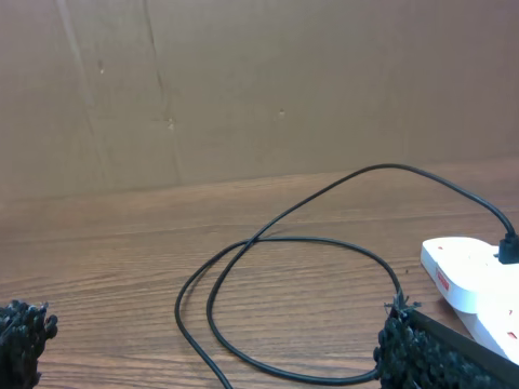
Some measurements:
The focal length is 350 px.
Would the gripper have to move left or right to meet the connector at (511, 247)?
Right.
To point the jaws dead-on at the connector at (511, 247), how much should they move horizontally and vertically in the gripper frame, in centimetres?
Right 22.4 centimetres, down 7.7 centimetres.
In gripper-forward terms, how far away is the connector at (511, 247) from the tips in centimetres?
15.3 centimetres.
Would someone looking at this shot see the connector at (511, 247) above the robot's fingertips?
Yes.
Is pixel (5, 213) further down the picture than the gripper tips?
No.
